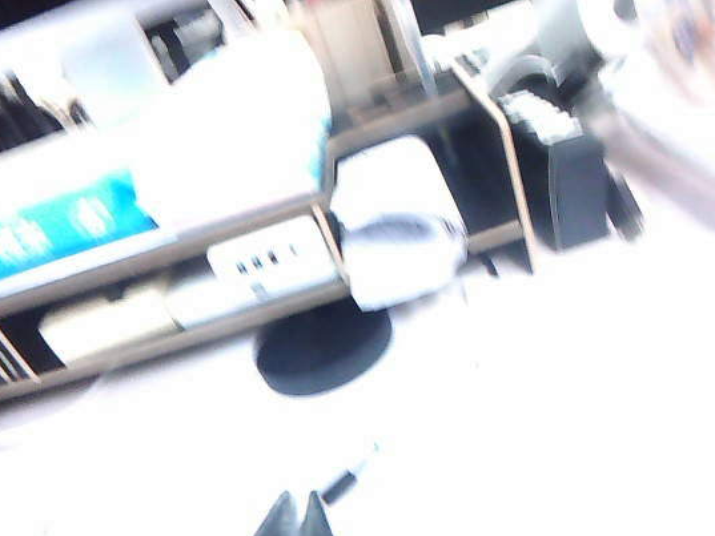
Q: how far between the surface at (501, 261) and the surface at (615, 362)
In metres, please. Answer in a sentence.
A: distance from the surface at (501, 261) to the surface at (615, 362) is roughly 0.138 m
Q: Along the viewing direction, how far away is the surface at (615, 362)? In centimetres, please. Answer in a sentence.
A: The distance between the lens and the surface at (615, 362) is 33.0 cm.
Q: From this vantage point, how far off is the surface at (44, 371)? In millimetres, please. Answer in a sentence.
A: The depth of the surface at (44, 371) is 448 mm.
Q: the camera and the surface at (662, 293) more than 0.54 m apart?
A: Nope.
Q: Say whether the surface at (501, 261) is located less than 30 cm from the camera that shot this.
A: Nope.
